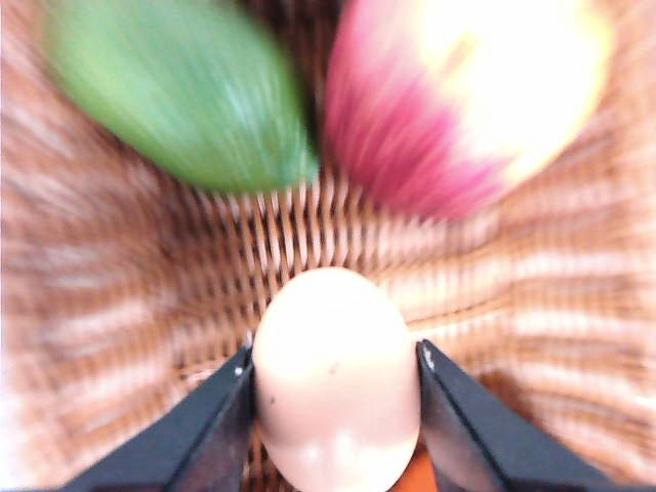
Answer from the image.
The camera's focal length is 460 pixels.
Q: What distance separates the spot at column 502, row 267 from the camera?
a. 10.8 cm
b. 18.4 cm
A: b.
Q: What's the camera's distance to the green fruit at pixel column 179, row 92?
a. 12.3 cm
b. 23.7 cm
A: a.
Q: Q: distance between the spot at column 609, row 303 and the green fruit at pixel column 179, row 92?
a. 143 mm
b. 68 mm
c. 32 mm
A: a.
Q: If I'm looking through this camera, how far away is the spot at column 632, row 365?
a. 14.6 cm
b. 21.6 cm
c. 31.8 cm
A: a.
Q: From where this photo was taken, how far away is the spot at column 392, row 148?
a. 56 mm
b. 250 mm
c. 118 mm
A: c.
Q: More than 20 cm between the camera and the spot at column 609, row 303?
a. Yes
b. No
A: b.
